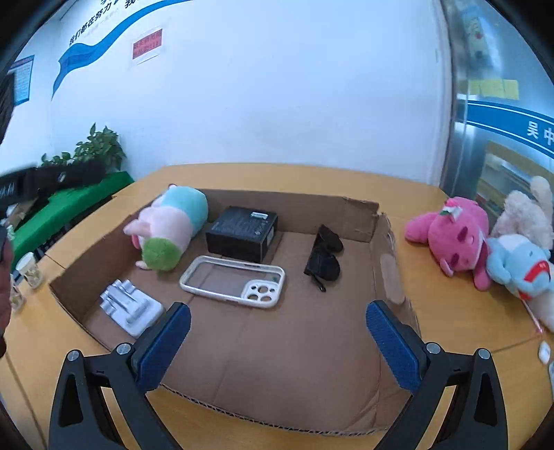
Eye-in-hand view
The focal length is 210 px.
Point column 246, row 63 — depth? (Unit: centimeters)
Somewhere near 64.2 centimeters.

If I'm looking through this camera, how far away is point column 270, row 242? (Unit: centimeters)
Estimated at 36.9 centimeters.

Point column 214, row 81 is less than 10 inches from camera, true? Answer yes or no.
No

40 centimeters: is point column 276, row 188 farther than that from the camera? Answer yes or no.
Yes

